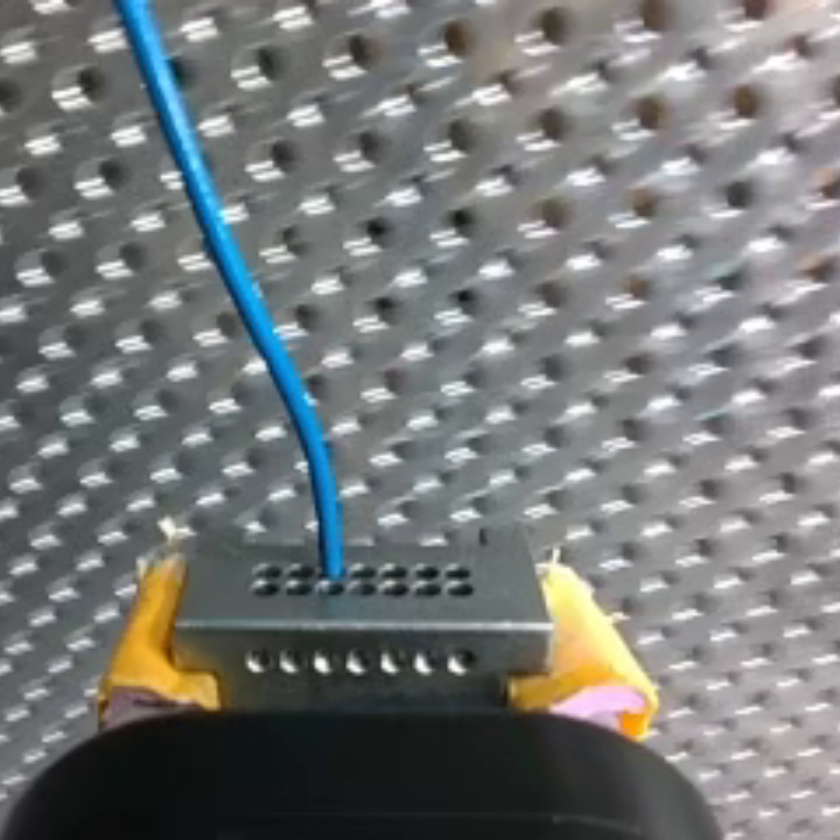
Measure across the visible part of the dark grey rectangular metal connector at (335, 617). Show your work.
Actual span ~ 4.3 cm
Opposite edges: (180, 617), (547, 617)
Apparent span = 547 - 180 = 367 px
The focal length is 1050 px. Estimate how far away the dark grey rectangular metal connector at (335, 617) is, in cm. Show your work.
Distance = focal length * actual span / apparent span = 1050 * 4.3 / 367 = 12.3 cm
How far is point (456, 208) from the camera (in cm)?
24.2
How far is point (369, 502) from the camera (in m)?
0.288
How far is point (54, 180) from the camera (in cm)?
24.4
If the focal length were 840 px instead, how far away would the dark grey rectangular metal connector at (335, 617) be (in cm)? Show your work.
Distance = focal length * actual span / apparent span = 840 * 4.3 / 367 = 9.8 cm
